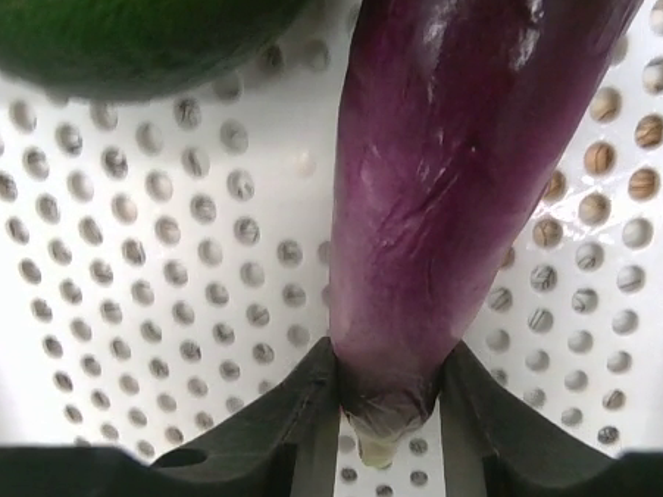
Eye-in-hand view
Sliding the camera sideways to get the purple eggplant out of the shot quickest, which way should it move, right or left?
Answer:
Left
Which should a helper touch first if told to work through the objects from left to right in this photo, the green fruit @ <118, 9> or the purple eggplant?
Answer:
The green fruit
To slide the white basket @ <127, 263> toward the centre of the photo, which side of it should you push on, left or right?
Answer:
Left
